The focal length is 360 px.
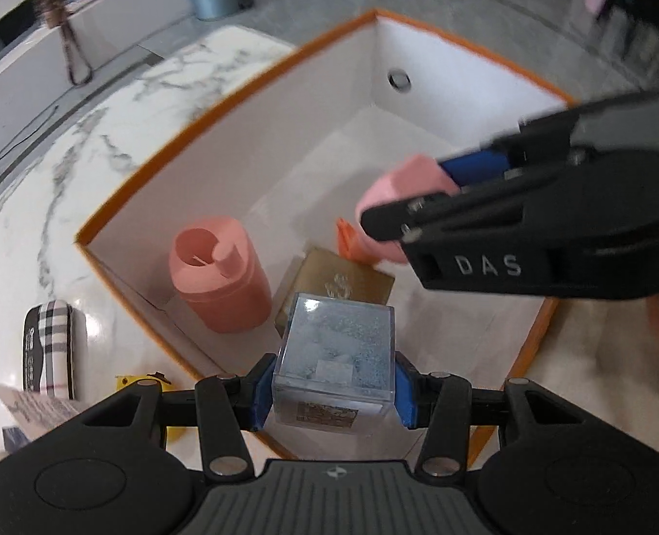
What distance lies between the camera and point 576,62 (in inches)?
45.16

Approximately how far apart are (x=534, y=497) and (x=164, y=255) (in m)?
0.243

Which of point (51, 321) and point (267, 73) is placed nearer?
point (267, 73)

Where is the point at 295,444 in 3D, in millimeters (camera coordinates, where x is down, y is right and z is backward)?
(115, -23, -214)

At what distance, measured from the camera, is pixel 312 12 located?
49.32 inches

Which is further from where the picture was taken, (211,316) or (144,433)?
(211,316)

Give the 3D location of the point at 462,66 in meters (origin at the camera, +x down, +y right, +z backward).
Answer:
(-0.165, 0.107, -0.248)

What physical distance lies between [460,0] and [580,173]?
1907 millimetres

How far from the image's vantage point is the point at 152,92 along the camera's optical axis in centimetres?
39.5

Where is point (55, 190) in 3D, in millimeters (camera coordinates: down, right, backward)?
(-93, -324, -331)

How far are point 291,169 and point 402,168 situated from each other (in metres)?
0.161

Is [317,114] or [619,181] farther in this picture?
[317,114]

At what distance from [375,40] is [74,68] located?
1520 millimetres

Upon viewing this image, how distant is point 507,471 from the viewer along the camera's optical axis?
0.175 feet

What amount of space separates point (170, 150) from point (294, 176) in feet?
0.446

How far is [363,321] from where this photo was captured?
5.56 inches

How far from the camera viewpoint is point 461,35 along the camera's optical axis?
1.164m

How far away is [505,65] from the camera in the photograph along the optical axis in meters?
0.226

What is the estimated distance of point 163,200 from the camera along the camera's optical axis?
0.671 feet

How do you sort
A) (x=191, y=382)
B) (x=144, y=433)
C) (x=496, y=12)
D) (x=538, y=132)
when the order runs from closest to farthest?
(x=144, y=433), (x=538, y=132), (x=191, y=382), (x=496, y=12)

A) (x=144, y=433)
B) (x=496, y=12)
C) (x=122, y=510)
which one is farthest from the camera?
(x=496, y=12)

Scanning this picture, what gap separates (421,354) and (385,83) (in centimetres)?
24.5

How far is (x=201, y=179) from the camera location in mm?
223
